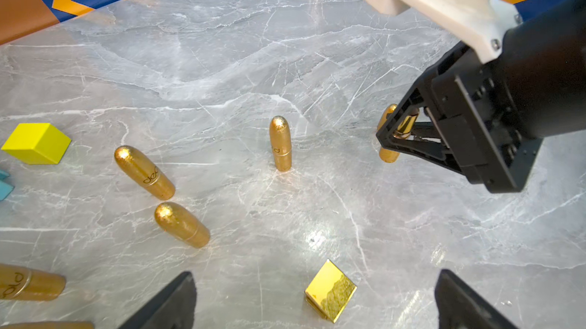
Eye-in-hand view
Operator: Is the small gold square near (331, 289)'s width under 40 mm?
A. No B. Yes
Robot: B
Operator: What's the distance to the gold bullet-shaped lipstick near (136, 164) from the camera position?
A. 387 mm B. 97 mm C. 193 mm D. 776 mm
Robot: C
